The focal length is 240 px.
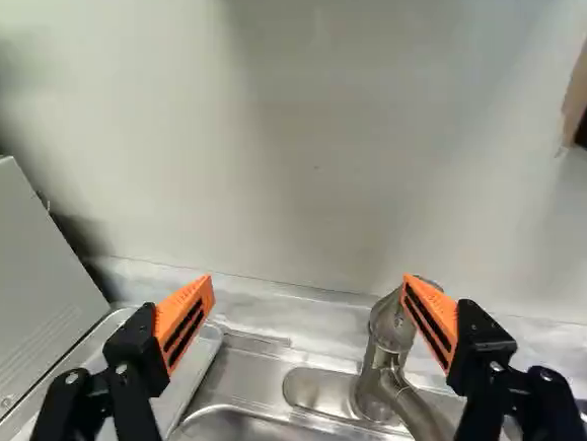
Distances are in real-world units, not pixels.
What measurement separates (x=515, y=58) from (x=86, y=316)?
65.6 cm

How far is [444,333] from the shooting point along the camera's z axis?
4.69 inches

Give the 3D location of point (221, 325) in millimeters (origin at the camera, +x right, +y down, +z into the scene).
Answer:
(-130, 192, 441)

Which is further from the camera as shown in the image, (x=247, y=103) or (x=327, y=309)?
(x=327, y=309)

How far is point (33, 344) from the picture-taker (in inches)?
13.60

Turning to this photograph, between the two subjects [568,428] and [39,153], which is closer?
[568,428]

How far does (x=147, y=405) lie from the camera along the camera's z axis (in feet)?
0.301

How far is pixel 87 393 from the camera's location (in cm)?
10.2

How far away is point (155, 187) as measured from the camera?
0.365 meters

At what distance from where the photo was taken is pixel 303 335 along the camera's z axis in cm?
41.1

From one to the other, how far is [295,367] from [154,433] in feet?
1.090

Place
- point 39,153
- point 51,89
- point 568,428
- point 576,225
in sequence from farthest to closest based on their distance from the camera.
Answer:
point 39,153 → point 51,89 → point 576,225 → point 568,428

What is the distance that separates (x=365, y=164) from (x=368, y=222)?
77 mm

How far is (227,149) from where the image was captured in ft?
1.002

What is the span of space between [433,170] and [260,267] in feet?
0.931

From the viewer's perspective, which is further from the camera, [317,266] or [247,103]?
[317,266]

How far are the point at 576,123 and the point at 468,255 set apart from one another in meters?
0.169

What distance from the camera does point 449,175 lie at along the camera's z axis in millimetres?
255

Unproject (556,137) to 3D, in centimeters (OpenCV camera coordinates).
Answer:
(25.0, -7.9, 21.2)

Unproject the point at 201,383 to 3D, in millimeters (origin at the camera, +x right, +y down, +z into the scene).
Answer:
(-138, 245, 362)

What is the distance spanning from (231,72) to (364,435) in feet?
1.506

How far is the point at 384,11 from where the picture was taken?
20.2 centimetres

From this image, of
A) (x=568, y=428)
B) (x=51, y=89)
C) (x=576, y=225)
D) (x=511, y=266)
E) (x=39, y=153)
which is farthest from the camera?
(x=39, y=153)
